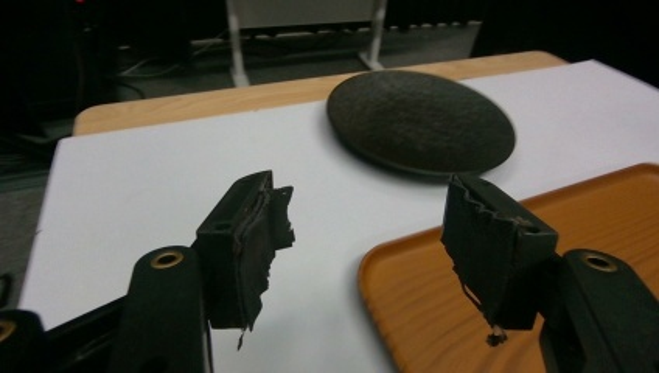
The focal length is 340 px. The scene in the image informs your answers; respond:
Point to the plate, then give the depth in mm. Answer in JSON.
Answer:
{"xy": [420, 123], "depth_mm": 387}

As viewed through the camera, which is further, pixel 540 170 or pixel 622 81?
pixel 622 81

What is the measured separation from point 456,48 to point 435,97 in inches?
78.29

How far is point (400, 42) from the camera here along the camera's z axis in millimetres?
2137

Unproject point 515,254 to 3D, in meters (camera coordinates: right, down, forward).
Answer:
(0.039, 0.014, 0.071)

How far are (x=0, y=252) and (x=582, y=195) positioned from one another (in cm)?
134.5

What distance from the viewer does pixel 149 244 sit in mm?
258

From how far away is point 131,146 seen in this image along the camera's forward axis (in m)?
0.341

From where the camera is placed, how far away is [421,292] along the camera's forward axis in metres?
0.241

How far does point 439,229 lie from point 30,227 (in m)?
1.249

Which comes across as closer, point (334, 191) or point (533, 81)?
point (334, 191)

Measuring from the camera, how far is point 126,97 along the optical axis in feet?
4.998

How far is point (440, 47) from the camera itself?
2130 mm

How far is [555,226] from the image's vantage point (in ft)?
0.977

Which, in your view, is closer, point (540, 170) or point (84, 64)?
point (540, 170)

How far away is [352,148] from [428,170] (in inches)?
3.32

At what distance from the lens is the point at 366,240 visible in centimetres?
27.7

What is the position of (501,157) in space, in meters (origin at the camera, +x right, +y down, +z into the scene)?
(0.171, -0.029, 0.335)
